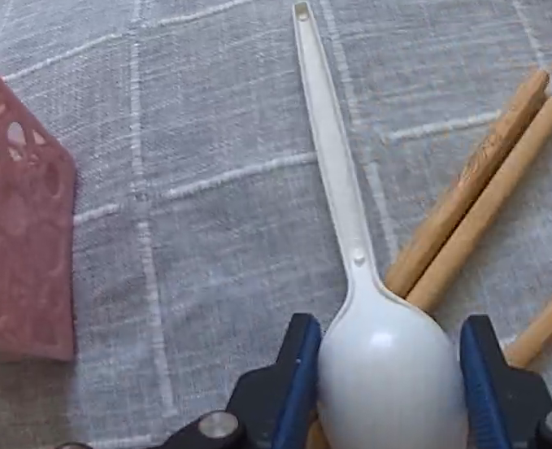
Operator: What's the z-distance of the white spoon at (392, 409) from the camera? Tell me briefly.
Robot: About 8.4 centimeters.
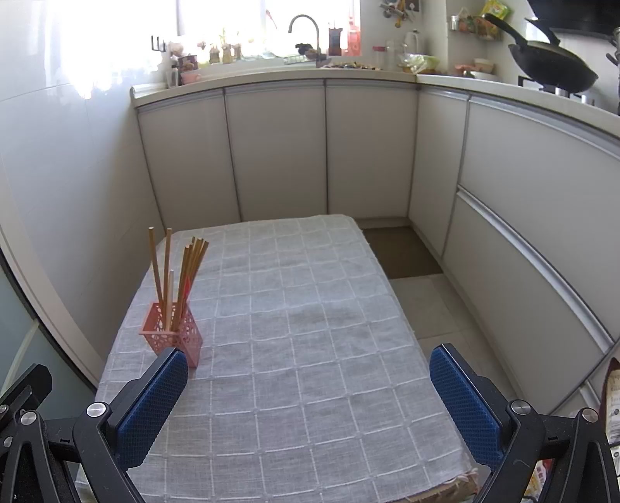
Operator: What's the z-distance of the spot at (477, 263) from the camera? Tell me briefly.
Robot: About 81.0 centimeters.
